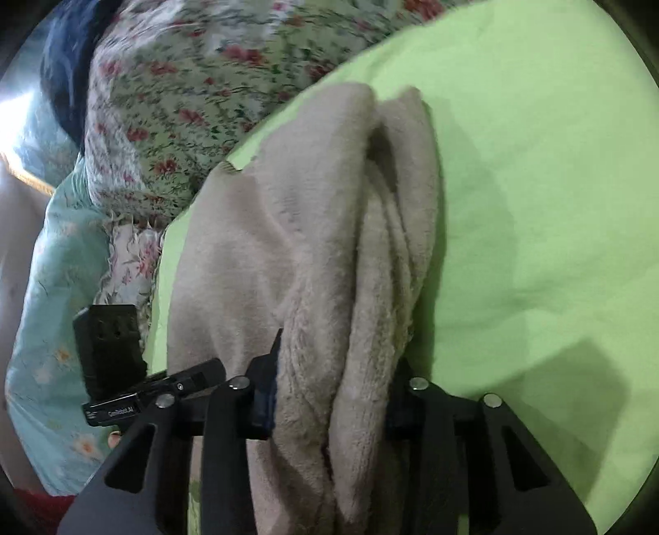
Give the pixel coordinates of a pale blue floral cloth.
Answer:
(50, 329)

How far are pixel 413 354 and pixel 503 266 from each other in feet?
0.187

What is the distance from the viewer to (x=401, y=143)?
11.7cm

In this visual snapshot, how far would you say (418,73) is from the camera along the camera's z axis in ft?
0.482

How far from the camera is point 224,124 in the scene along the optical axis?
0.328 metres

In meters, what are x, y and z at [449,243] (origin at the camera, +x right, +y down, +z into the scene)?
(0.057, -0.013, 0.109)

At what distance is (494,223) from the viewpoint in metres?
0.095

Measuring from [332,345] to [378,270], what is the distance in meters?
0.030

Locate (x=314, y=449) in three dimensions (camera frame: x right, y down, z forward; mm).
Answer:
(-5, 62, 72)

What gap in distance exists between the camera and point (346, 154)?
9.9 centimetres

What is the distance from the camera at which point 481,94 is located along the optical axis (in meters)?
0.105

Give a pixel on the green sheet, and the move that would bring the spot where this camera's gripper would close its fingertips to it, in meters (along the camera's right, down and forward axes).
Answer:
(536, 206), offset (0.090, -0.065, -0.049)

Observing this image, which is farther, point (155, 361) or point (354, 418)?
point (155, 361)

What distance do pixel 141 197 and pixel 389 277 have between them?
67.9 centimetres

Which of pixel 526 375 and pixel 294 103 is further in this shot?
pixel 294 103

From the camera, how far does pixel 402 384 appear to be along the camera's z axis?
7.8 cm

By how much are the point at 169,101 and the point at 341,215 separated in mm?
386

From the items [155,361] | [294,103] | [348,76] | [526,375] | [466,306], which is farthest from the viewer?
[155,361]

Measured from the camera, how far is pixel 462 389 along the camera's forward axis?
88 millimetres
